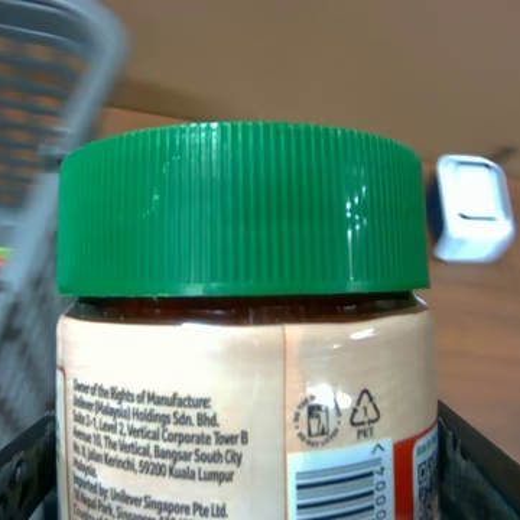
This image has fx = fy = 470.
Gust hitting the barcode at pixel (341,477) on its centre-facing side: would it move left or right in the photo?
right
Which side of the image centre is crowded by the barcode, left or right?
right
